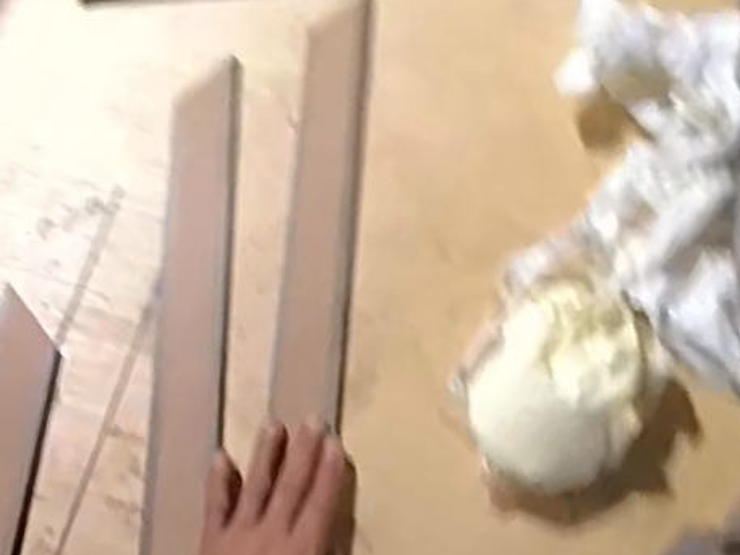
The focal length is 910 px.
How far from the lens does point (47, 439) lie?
1.923 feet

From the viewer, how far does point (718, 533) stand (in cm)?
57.4

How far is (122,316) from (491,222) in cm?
26.8

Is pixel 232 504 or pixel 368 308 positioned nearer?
pixel 232 504

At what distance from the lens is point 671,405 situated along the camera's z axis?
2.065ft

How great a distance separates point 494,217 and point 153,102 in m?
0.270

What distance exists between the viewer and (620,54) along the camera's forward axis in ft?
2.119

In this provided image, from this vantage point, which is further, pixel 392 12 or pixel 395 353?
pixel 392 12

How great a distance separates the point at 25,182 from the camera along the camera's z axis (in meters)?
0.650

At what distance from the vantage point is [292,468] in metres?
0.569

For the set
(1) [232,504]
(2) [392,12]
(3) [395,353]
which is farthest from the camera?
(2) [392,12]

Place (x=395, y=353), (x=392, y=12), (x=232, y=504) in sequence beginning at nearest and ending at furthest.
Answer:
(x=232, y=504) → (x=395, y=353) → (x=392, y=12)

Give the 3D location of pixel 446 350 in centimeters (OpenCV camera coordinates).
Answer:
(5.0, 4.8, 61.8)

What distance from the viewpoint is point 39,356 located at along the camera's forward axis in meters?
0.600

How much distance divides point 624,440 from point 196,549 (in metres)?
0.265

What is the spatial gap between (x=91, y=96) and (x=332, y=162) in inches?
7.62

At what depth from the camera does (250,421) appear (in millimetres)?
589

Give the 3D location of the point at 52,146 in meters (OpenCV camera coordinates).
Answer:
(-0.236, -0.098, 0.660)

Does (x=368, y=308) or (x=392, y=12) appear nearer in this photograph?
(x=368, y=308)

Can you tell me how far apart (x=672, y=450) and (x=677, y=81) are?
0.845ft

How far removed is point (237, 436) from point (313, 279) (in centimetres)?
11.7

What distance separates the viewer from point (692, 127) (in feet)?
2.169

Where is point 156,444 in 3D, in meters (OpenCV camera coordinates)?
(-0.139, 0.107, 0.588)
